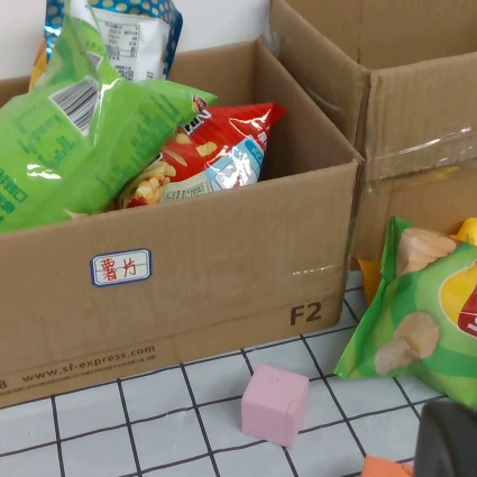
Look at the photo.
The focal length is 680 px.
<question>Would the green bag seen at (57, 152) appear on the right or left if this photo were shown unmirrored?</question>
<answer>left</answer>
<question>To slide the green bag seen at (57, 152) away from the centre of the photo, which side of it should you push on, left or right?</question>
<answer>right</answer>
